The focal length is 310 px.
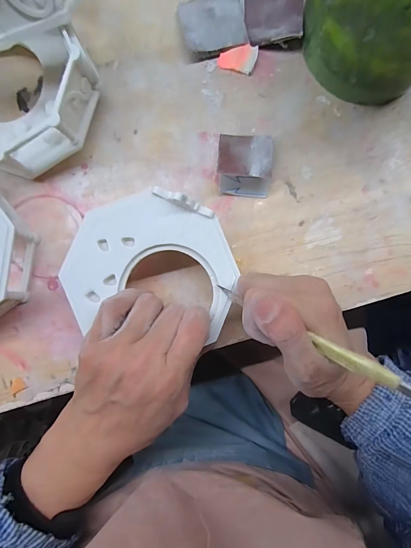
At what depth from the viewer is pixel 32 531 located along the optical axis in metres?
0.177

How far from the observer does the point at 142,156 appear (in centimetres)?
26.7

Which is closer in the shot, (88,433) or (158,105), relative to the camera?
(88,433)

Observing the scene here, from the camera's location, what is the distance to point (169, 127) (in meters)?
0.270

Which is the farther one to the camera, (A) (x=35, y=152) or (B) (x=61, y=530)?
(A) (x=35, y=152)

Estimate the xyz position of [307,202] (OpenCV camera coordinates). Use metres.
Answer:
(0.088, -0.059, 0.267)

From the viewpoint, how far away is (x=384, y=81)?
0.245 m

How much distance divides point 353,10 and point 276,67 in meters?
0.080

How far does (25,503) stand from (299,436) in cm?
24.3

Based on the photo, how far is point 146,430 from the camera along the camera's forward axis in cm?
20.0

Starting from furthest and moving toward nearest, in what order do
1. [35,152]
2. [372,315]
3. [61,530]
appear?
[372,315] → [35,152] → [61,530]

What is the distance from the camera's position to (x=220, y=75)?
0.906 feet

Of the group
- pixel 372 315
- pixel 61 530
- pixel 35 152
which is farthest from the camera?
pixel 372 315

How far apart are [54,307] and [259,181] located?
19.5 centimetres

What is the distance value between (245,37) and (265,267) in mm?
191

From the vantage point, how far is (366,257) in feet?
0.865

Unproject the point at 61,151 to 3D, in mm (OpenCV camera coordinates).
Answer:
(-110, -92, 251)

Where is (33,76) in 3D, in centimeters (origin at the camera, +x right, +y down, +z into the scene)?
(-14.1, -16.1, 27.6)

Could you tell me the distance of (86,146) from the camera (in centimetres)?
26.3

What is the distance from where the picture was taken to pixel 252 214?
0.865 feet

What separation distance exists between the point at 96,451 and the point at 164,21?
339 millimetres

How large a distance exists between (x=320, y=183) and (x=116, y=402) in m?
0.234
